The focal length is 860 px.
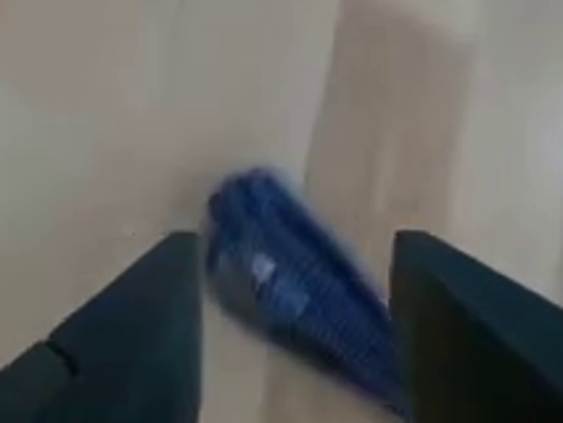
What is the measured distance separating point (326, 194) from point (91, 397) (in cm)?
16.0

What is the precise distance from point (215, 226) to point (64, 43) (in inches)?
2.17

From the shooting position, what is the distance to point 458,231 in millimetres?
243

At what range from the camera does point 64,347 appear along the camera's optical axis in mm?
74

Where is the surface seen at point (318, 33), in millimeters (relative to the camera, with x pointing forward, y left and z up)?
(223, -9, 47)

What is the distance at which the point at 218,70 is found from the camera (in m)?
0.207

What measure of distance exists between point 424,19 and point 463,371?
0.563 ft

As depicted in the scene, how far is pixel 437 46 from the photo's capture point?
0.243 meters

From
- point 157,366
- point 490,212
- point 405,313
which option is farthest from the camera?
point 490,212

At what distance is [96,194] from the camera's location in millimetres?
191

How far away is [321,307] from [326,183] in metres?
0.032

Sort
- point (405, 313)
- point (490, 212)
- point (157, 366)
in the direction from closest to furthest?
point (157, 366) < point (405, 313) < point (490, 212)

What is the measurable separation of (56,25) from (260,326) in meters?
0.086

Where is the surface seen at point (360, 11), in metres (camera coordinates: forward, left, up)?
(0.230, -0.021, 0.054)

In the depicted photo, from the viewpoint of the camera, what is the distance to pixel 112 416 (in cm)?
6.3

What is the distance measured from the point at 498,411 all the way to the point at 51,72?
0.451 feet

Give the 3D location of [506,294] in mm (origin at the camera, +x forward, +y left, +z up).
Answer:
(89, -22, -8)

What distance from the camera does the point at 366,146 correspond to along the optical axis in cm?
22.9

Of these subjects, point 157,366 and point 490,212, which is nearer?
point 157,366

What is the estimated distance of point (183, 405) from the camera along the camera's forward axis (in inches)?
3.47

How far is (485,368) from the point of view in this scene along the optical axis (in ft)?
0.264
